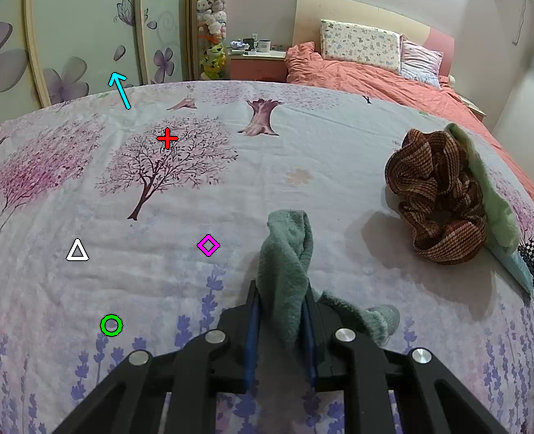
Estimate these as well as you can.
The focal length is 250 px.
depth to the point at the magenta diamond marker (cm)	15.2
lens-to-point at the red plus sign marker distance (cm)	23.3
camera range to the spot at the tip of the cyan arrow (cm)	96.9
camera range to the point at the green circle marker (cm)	11.0
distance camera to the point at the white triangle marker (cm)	14.0
